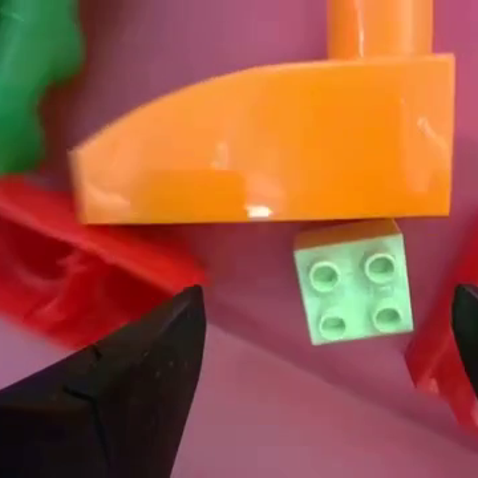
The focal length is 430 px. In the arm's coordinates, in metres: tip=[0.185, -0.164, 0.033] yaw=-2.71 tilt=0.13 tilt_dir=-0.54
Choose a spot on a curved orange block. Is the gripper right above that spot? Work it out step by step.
Curved orange block: at (295, 141)
Going straight down, the gripper lands at: (338, 284)
Error right in the picture ≈ -0.012 m
Error up in the picture ≈ 0.042 m
Picture right, in the arm's axes = (cos(yaw), sin(yaw)) = (cos(-2.71), sin(-2.71)) = (-0.908, -0.418)
Picture up, in the arm's axes = (-sin(yaw), cos(yaw)) = (0.418, -0.908)
Move = error right × picture right + error up × picture up = -0.012 × (-0.908, -0.418) + 0.042 × (0.418, -0.908) = (0.028, -0.033) m
Goal = tip + move = (0.185, -0.164) + (0.028, -0.033) = (0.213, -0.197) m
Distance to move = √(0.028² + (-0.033)²) = 0.043 m
Lined up (within 0.02 m)? 0.043 ≥ 0.02, so no
